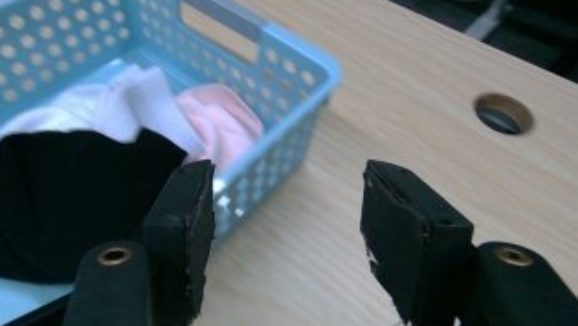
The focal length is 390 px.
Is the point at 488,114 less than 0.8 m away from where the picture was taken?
yep

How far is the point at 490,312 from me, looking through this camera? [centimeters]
6.1 cm

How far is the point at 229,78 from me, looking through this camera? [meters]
0.289 m

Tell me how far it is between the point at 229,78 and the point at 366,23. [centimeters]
18.2 cm

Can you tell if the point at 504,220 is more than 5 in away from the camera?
yep

